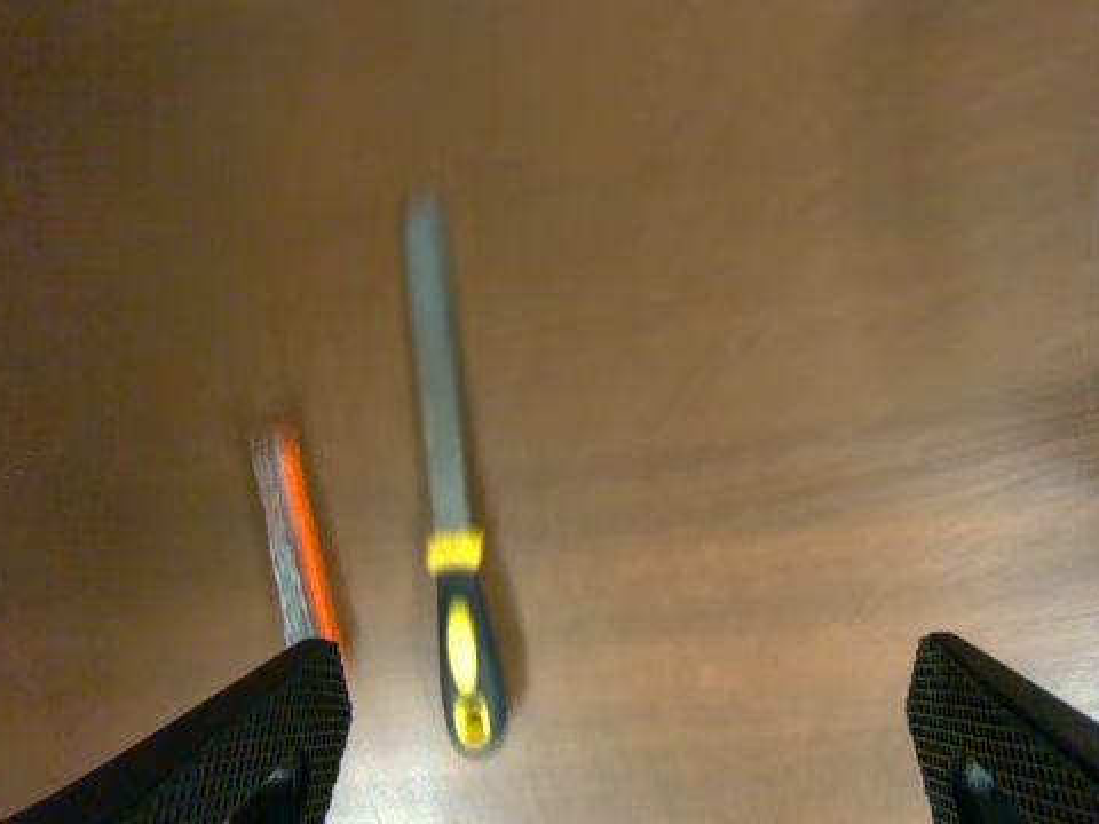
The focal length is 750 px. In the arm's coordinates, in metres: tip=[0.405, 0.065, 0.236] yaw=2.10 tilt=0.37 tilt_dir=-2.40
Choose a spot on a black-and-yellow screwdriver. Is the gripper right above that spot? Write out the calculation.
Black-and-yellow screwdriver: at (472, 676)
Where the gripper would land: (676, 437)
Offset right in the picture ~ -0.091 m
Offset up in the picture ~ -0.109 m
Picture right, in the arm's axes = (cos(yaw), sin(yaw)) = (cos(2.10), sin(2.10)) = (-0.505, 0.863)
Picture up, in the arm's axes = (-sin(yaw), cos(yaw)) = (-0.863, -0.505)
Move = offset right * picture right + offset up * picture up = -0.091 * (-0.505, 0.863) + (-0.109) * (-0.863, -0.505) = (0.140, -0.023) m
Target = tip + move = (0.405, 0.065) + (0.140, -0.023) = (0.545, 0.042) m
Length of the move = sqrt(0.140**2 + (-0.023)**2) = 0.142 m
Lined up (within 0.02 m)? 0.142 >= 0.02, so no
